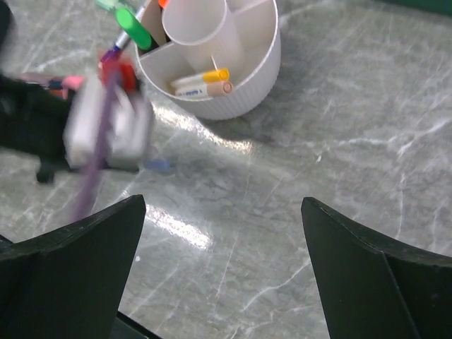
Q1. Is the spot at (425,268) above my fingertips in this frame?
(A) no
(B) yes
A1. (A)

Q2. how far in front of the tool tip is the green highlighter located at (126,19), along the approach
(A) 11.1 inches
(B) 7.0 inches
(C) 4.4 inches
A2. (B)

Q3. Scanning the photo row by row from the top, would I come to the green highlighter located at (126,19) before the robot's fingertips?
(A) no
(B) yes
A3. (B)

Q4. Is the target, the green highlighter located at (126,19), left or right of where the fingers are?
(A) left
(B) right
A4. (A)

